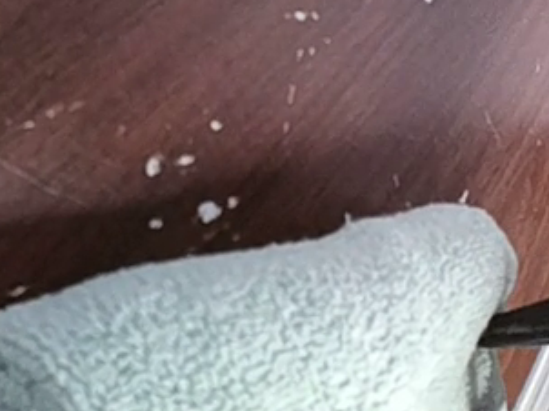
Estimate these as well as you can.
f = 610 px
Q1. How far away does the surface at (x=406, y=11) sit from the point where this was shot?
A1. Roughly 16.4 cm.

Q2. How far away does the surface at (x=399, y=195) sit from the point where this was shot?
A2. Roughly 16.5 cm.

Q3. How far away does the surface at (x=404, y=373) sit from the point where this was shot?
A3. Roughly 10.2 cm.

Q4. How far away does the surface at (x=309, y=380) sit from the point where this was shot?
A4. Roughly 8.5 cm.

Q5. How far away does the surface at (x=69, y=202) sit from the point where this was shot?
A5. Roughly 9.5 cm.

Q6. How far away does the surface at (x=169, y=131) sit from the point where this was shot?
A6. Roughly 10.9 cm.

